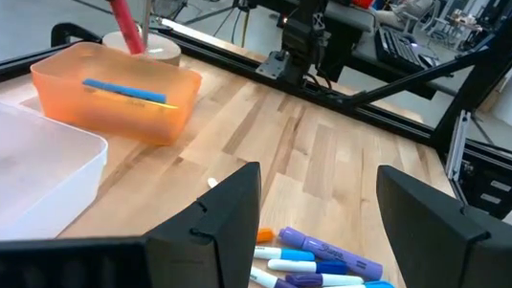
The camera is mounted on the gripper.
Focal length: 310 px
**Question:** Work out how much the end effector should move sideways and vertically to point at the orange marker at (x=267, y=232). Give it in cm. Round it. Answer in JSON. Count right and up as positive.
**Answer:** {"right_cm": -4, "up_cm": -18}

**Question:** How far does the TCP still need to travel forward to reach the level of the orange marker at (x=267, y=232)? Give it in cm. Round it. Answer in JSON.
**Answer:** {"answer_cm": 19}

